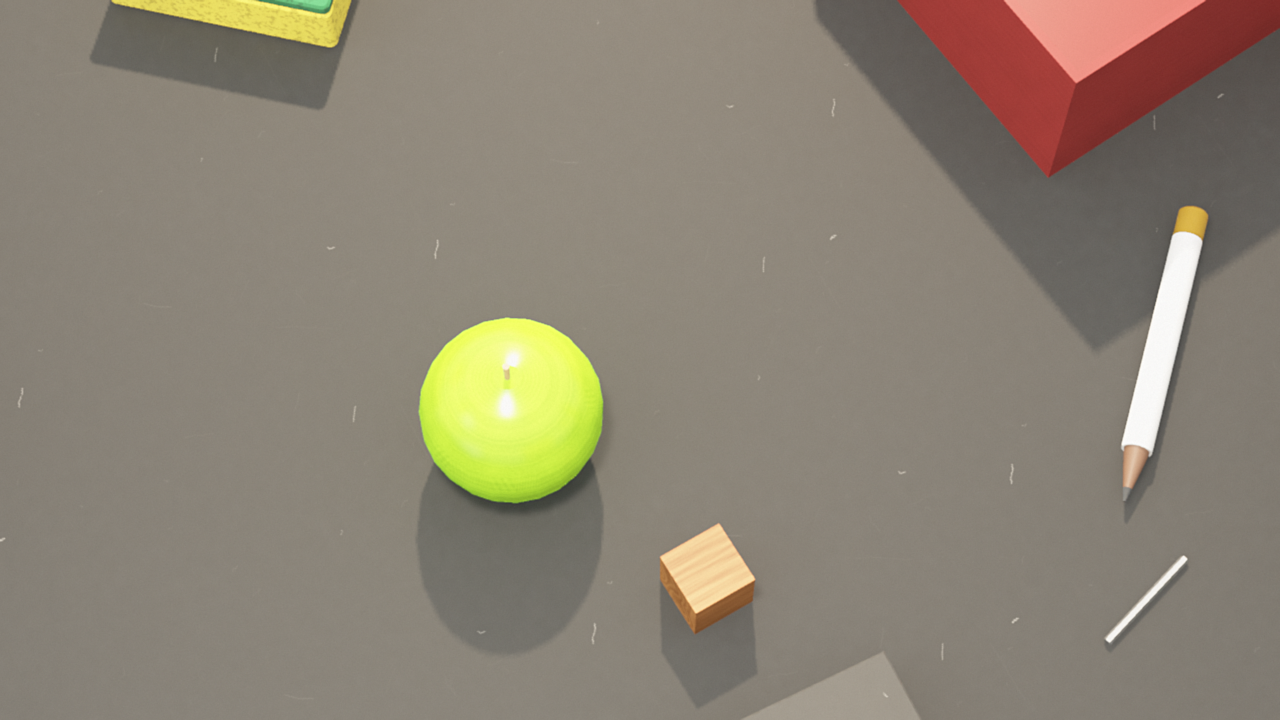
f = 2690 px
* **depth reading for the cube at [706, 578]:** 1.005 m
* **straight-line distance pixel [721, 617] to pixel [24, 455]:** 0.281 m
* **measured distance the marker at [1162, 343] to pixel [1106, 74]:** 0.108 m
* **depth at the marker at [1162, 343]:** 1.058 m
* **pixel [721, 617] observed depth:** 1.024 m
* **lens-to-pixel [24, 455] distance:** 1.054 m
